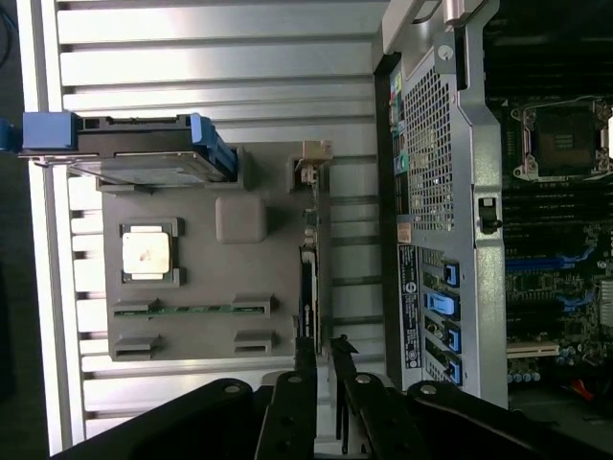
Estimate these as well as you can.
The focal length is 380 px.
<question>So how far is the spot at (515, 408) from the gpu at (308, 278)?
A) 0.031 metres
B) 0.116 metres
C) 0.224 metres
D) 0.060 metres</question>
<answer>C) 0.224 metres</answer>
<question>From the camera, how far is the tray at (211, 278)?
A) 0.184 metres
B) 0.727 metres
C) 0.365 metres</question>
<answer>C) 0.365 metres</answer>
<question>Give me the depth of the gpu at (308, 278).
A) 0.940 metres
B) 0.525 metres
C) 0.293 metres</question>
<answer>C) 0.293 metres</answer>
<question>In the actual world, the spot at (426, 228) is how far from the tray at (211, 278)?
A) 0.206 metres
B) 0.057 metres
C) 0.393 metres
D) 0.108 metres</question>
<answer>A) 0.206 metres</answer>
<question>What's the distance to the spot at (43, 330) from the camera position?
A) 0.195 metres
B) 0.696 metres
C) 0.368 metres</question>
<answer>C) 0.368 metres</answer>
<question>Ranking the spot at (488, 171) and the spot at (426, 228) by distance from the camera, which comes out farther?
A) the spot at (426, 228)
B) the spot at (488, 171)</question>
<answer>A) the spot at (426, 228)</answer>
<question>Report the depth value at the spot at (53, 38).
A) 0.606 metres
B) 0.129 metres
C) 0.362 metres
D) 0.216 metres</question>
<answer>C) 0.362 metres</answer>
<question>Is the gap between the camera and the spot at (515, 408) smaller than 0.7 metres?
A) Yes
B) No</question>
<answer>A) Yes</answer>
